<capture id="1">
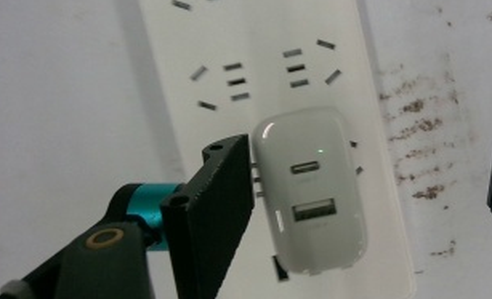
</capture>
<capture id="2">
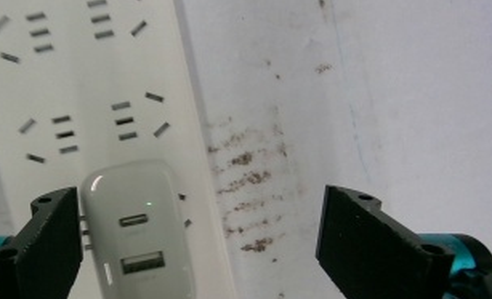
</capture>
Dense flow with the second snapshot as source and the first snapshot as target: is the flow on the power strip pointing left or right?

Right.

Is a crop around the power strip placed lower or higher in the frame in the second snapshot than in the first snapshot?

Lower.

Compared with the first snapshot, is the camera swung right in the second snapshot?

Yes.

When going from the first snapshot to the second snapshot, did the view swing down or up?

Up.

